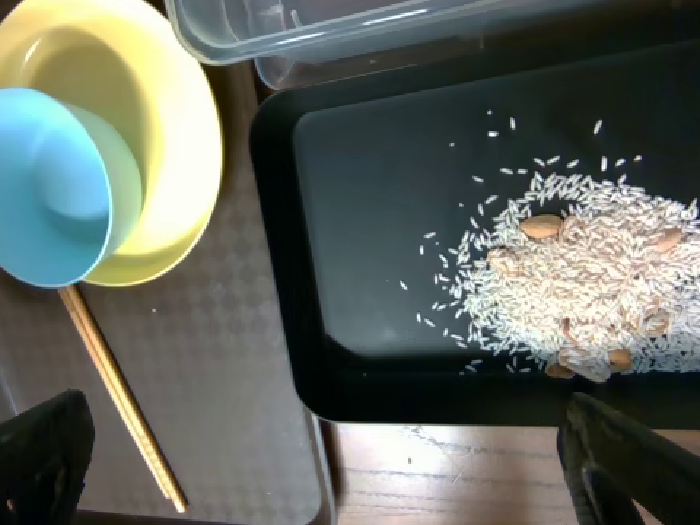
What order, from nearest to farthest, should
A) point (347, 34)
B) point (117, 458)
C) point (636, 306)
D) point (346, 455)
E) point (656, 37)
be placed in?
point (347, 34) < point (656, 37) < point (636, 306) < point (346, 455) < point (117, 458)

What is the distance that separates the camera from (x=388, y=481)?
328 mm

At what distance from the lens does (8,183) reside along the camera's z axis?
30.5 cm

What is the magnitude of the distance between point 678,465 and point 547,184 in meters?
0.20

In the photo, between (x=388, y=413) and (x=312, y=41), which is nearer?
(x=312, y=41)

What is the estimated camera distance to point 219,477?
357 mm

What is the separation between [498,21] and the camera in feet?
0.77

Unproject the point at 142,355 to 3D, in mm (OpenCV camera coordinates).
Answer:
(-155, 69, 343)

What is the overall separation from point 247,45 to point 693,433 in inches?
11.98

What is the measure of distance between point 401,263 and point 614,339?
0.396ft

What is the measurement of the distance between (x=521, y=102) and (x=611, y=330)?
13.0 centimetres

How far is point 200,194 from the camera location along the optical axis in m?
0.29

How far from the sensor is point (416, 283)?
284 mm

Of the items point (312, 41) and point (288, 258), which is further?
point (288, 258)

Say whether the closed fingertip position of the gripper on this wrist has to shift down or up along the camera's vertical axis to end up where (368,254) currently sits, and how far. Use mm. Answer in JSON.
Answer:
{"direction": "up", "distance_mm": 39}

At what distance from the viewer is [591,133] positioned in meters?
0.24

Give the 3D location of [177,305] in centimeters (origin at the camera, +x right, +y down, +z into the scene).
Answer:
(-12.2, 3.0, 32.5)

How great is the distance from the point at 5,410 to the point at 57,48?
30.5 cm

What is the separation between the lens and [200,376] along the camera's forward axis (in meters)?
0.34

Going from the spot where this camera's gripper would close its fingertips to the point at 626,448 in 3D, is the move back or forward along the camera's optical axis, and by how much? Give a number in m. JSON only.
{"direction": "back", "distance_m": 0.017}

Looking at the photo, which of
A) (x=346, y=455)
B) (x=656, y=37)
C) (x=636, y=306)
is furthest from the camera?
(x=346, y=455)

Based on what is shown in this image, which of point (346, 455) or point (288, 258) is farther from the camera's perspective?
point (346, 455)

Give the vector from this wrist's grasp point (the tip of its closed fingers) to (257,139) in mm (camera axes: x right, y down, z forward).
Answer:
(-44, -101, 159)

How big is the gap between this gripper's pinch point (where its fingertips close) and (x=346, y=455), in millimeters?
256

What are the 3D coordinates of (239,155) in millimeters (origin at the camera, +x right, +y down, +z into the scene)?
(-68, -66, 286)

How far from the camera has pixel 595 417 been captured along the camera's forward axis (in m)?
0.09

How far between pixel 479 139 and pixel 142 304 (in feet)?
0.82
